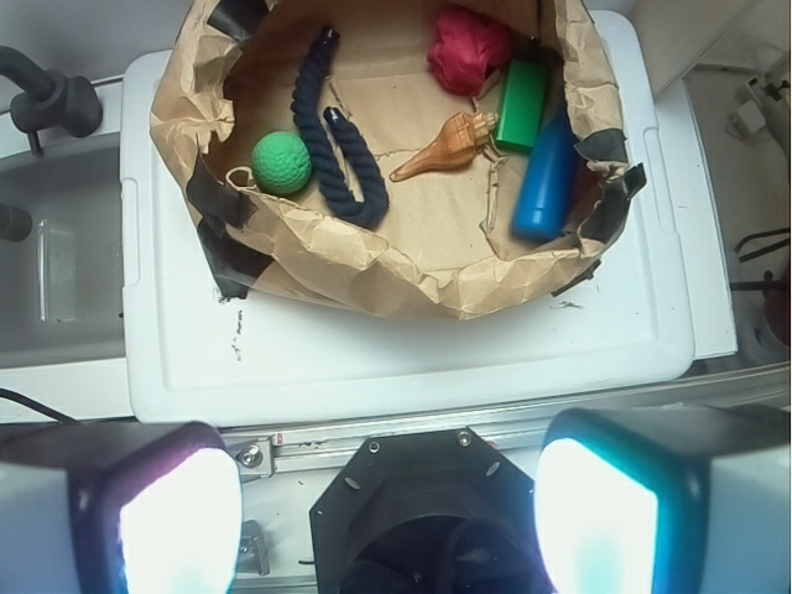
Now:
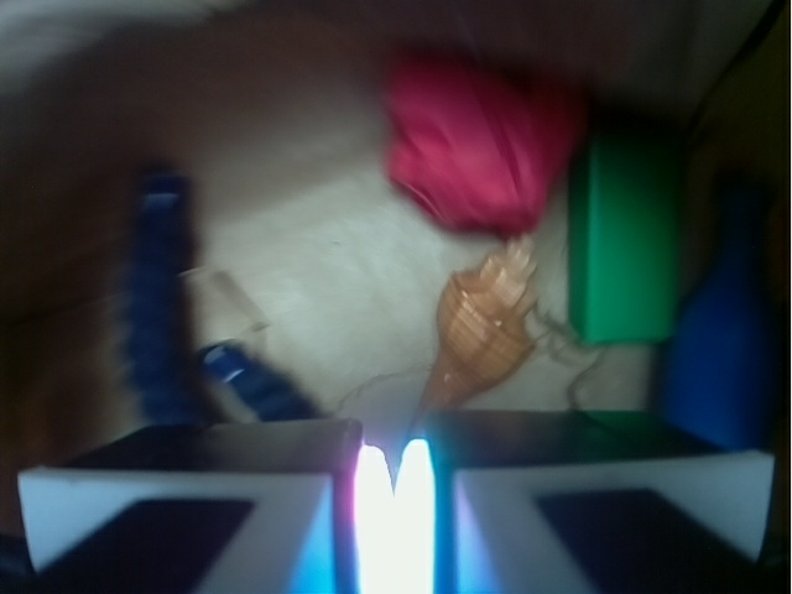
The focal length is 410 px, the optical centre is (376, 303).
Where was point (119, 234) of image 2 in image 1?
[294, 56]
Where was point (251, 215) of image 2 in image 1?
[359, 64]
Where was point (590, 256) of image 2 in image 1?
[504, 104]
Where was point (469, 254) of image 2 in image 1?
[454, 104]
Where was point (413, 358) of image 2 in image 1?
[418, 143]
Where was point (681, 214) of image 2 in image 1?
[545, 95]
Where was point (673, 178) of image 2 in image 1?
[544, 79]
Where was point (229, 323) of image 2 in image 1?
[335, 108]
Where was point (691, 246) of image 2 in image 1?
[548, 110]
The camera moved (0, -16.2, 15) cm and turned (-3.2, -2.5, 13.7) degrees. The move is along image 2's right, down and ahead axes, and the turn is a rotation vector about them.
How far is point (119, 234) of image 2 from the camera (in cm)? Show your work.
Same point in image 1: (294, 56)
Lens distortion: too large to triangulate
Estimated depth ≈ 14.7 cm
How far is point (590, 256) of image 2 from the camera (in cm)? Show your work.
Same point in image 1: (504, 104)
Lens distortion: small
Corrected for the turn = (504, 104) rotated by (3.2, 2.5, -13.7) degrees = (472, 44)
Parallax in y = 44 - 256 = -212 px
Pixels from centre = 44 - 303 = -259 px
Depth = (focal length × move down - pixels from centre × move ahead) / parallax = (410 × (-16.2) - (-259) × 15) / (-212) = (-6642 - (-3885)) / (-212) = -2757 / (-212) = 13.0 cm
